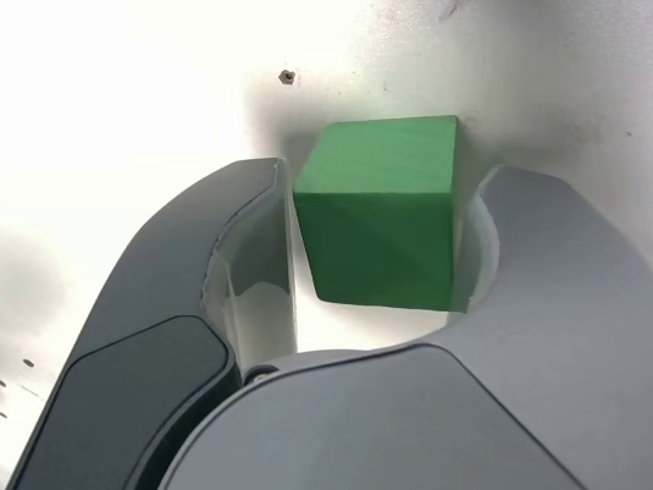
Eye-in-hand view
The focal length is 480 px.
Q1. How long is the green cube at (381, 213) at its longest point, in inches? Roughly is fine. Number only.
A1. 2

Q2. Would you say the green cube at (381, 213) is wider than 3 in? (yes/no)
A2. No.

